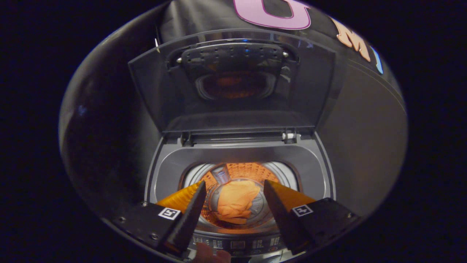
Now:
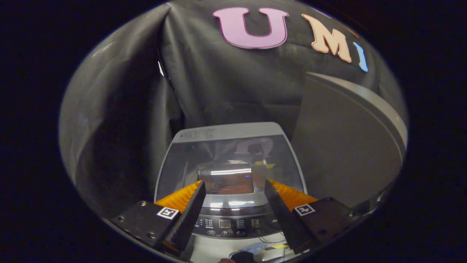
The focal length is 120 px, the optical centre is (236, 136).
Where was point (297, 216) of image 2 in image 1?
on the gripper
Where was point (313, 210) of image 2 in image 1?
on the gripper
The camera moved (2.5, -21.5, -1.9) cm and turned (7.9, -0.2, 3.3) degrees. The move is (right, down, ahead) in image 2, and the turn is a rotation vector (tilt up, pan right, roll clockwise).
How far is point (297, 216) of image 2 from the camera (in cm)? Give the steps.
Same point in image 1: it moves with the camera, so can't triangulate
Depth by eye ≈ 5.9 cm
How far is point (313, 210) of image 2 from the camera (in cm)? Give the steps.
Same point in image 1: it moves with the camera, so can't triangulate
Depth by eye ≈ 5.8 cm
